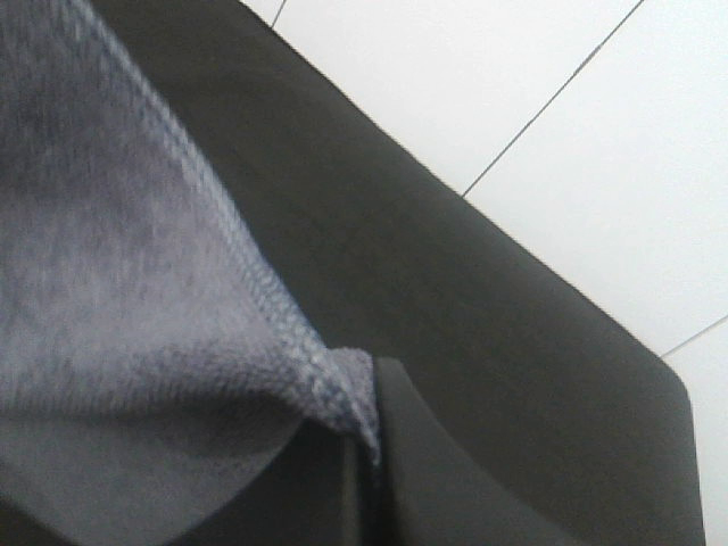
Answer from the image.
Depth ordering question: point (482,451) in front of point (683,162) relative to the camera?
yep

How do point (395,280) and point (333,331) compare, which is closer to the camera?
point (333,331)

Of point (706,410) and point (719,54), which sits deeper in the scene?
point (706,410)

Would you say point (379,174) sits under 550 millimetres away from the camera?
nope

